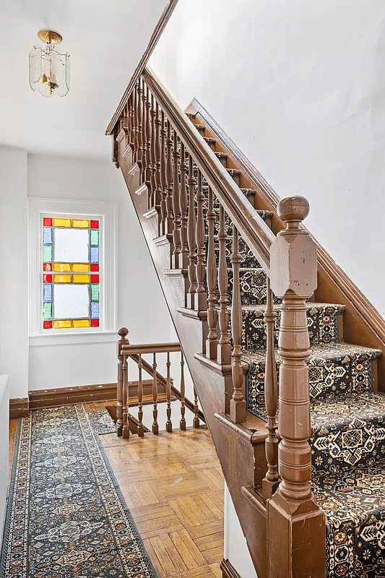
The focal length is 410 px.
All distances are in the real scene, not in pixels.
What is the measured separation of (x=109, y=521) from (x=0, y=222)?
125 inches

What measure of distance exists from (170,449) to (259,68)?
3131 millimetres

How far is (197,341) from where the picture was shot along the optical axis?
1.99 meters

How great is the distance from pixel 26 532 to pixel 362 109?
2964 millimetres

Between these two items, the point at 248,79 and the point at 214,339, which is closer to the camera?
the point at 214,339

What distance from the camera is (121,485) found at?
2.86m

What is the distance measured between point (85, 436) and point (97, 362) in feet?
4.07

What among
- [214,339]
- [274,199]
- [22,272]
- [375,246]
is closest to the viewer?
[214,339]

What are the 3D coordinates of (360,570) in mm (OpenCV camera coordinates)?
(537, 901, 1328)

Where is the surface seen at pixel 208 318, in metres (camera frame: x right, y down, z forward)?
(0.07, 0.13, 1.83)

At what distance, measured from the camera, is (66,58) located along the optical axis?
8.44 feet

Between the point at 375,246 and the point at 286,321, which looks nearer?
the point at 286,321

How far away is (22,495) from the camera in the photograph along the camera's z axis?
8.92 feet

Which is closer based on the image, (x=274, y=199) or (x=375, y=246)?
(x=375, y=246)

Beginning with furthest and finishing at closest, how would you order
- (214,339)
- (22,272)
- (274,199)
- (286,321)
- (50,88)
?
(22,272) → (274,199) → (50,88) → (214,339) → (286,321)

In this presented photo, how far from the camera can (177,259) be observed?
7.59 feet

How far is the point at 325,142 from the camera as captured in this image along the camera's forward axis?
2510 mm

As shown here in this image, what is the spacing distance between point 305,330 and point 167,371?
2.75 metres

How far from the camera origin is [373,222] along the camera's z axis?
218 cm

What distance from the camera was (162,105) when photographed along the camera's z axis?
2430mm

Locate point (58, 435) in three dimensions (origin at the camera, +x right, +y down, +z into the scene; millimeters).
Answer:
(-1239, 1349, 3824)

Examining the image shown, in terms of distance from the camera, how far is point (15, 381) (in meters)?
4.36

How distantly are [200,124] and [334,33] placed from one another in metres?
1.91
